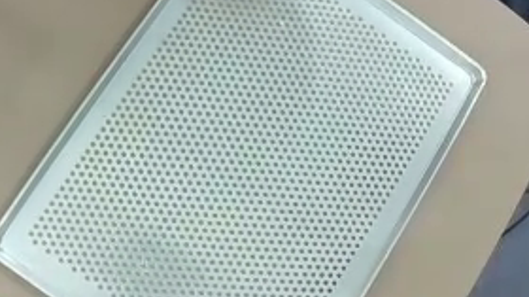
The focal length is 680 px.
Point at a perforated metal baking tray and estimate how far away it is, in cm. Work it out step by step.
Location: (214, 214)
Opposite edges: (107, 71), (383, 256)
Size in pixels = √((383 - 107)² + (256 - 71)²) = 332 px
Real size ≈ 30.5 cm
Distance from the camera = focal length · real size / size in pixels = 680 · 30.5 / 332 = 62.5 cm
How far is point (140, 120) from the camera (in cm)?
60.9
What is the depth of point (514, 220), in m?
1.56
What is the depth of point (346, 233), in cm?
61.4
